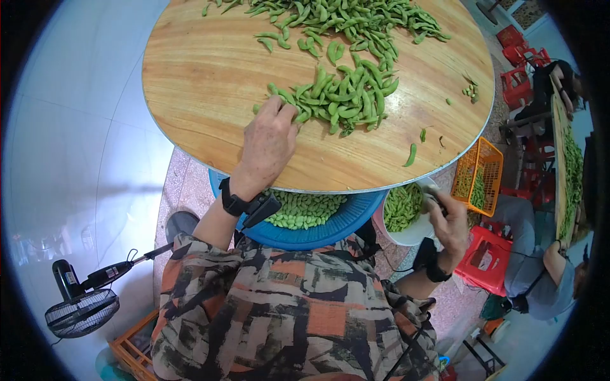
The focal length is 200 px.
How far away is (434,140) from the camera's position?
1.038 ft

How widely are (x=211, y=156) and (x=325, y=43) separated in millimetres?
328

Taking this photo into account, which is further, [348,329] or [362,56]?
[362,56]

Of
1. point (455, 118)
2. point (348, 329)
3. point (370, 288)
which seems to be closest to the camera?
point (348, 329)

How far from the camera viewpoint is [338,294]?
0.850 feet

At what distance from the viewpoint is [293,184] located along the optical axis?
33.8 cm

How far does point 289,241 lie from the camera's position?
1.253 feet

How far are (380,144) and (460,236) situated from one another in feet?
0.718

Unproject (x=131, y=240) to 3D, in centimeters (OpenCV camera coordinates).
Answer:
(-121.5, 41.3, 94.5)

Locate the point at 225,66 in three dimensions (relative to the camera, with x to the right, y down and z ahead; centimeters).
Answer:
(-16.6, -25.1, 34.3)

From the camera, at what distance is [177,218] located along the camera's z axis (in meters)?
1.153

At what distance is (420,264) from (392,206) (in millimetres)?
551

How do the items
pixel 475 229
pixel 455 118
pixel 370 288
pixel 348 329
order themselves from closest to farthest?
pixel 348 329, pixel 370 288, pixel 455 118, pixel 475 229

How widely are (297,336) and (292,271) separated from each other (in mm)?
117

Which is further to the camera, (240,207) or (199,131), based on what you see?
(199,131)

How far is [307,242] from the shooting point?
1.213ft

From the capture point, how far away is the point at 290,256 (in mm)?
327

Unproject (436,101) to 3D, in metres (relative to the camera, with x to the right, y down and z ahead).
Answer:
(0.283, -0.171, 0.312)

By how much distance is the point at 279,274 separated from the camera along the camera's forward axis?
28.0 cm

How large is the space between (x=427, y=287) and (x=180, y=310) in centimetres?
43.2

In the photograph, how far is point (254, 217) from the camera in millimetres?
307

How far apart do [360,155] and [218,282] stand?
1.081ft
